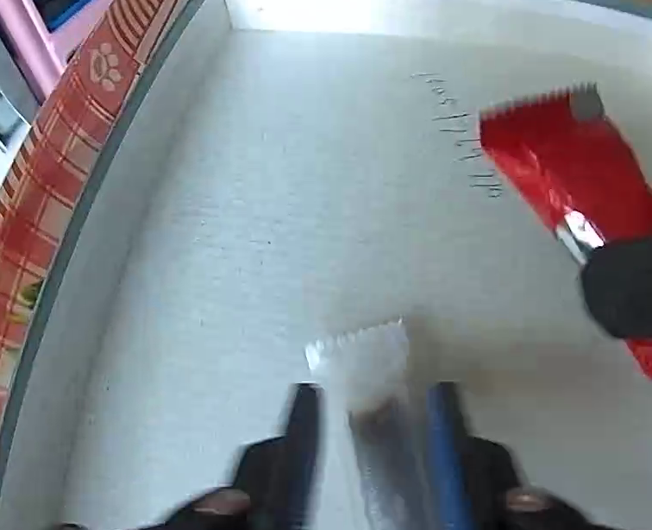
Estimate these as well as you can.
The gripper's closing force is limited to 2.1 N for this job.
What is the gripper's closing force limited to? The closing force is limited to 2.1 N.
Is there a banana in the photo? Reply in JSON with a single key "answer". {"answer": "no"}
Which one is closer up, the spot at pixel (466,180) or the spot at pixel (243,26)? the spot at pixel (466,180)
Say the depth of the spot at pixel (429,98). 7.1 inches
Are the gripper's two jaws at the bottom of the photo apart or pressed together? The two jaws are apart.
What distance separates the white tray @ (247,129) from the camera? 7.2 inches
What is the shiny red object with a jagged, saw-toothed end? It looks like a sealed packet or sachet.
